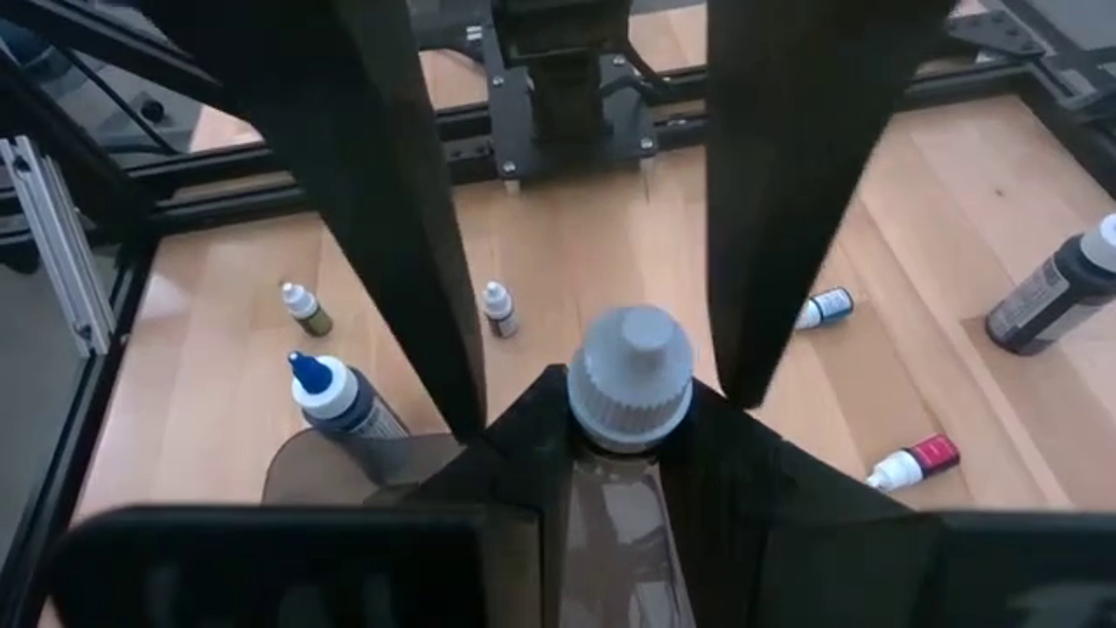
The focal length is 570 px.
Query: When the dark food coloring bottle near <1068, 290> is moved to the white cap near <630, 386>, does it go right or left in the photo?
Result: left
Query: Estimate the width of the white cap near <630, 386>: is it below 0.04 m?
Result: yes
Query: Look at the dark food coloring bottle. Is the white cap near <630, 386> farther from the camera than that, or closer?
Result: closer
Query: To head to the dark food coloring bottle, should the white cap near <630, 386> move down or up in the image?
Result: up
